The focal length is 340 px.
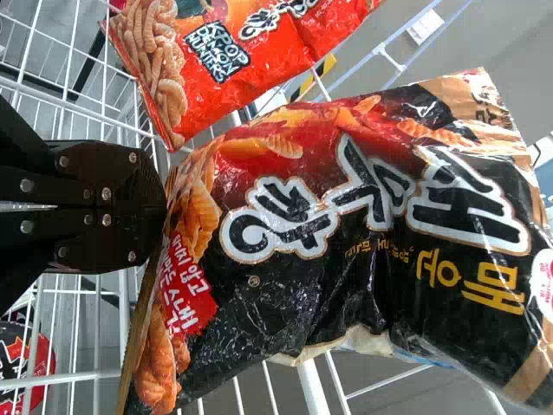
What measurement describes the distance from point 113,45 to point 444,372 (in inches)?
30.52

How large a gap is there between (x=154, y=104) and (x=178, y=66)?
34 millimetres

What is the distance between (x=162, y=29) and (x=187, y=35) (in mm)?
22

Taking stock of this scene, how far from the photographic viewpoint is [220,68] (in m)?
0.247

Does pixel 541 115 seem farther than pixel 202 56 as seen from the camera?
Yes

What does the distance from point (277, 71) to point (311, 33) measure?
0.036 m

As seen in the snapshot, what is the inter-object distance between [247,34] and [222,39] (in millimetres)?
19

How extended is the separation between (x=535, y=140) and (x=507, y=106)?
0.392 metres

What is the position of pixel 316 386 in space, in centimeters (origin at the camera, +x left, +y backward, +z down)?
(-2.5, -20.7, 11.0)

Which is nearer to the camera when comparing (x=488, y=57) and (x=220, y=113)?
(x=220, y=113)

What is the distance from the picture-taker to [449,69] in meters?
1.261

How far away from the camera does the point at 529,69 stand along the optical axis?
1227 mm

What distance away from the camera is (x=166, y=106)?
9.82 inches

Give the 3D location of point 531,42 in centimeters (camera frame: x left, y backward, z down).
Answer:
(-86.3, -113.2, -55.9)

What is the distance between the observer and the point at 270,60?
247mm

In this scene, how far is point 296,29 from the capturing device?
0.247 m

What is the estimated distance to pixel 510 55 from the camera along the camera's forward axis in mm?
1156

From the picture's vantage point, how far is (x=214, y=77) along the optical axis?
9.69 inches

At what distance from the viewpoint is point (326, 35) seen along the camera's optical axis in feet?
0.798

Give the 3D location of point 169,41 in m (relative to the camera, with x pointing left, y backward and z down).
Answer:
(0.080, -0.255, -0.125)

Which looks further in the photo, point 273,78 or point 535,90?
point 535,90
